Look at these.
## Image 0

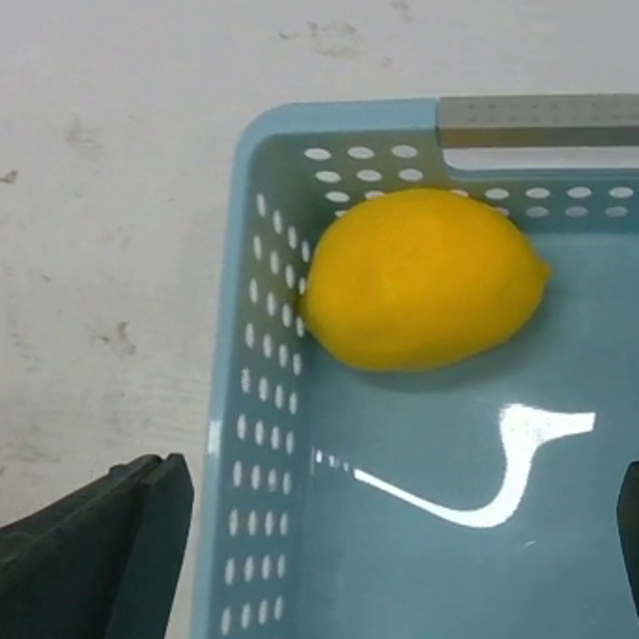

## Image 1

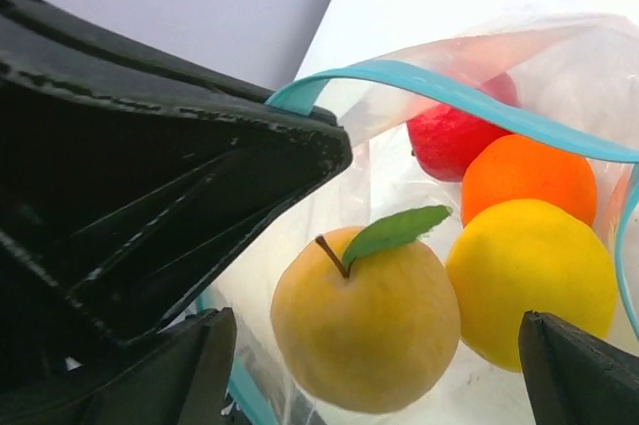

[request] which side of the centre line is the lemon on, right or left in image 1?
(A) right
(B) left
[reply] (A) right
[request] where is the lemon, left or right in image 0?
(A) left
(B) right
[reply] (B) right
